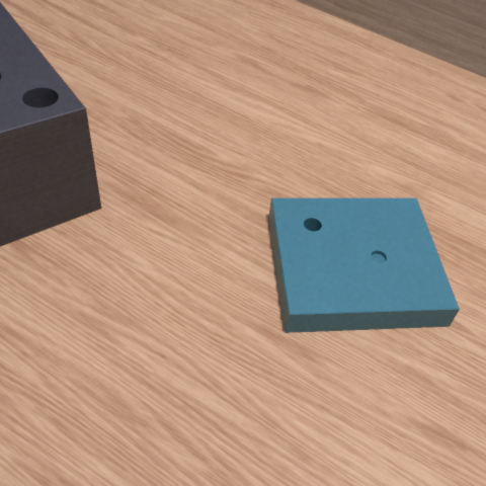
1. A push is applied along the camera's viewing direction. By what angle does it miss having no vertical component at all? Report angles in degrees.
48 deg
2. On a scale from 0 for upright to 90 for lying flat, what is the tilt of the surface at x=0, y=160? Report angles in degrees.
0 deg
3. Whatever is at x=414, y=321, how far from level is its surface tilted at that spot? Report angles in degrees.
90 deg
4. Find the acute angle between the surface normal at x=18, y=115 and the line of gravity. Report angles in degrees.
0 deg
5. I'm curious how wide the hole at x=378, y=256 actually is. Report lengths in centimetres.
1.0 cm
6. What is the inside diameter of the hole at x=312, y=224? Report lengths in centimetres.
1.2 cm
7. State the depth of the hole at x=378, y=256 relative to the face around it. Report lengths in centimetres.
0.3 cm
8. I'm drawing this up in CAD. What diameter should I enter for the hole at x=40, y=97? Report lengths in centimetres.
1.9 cm
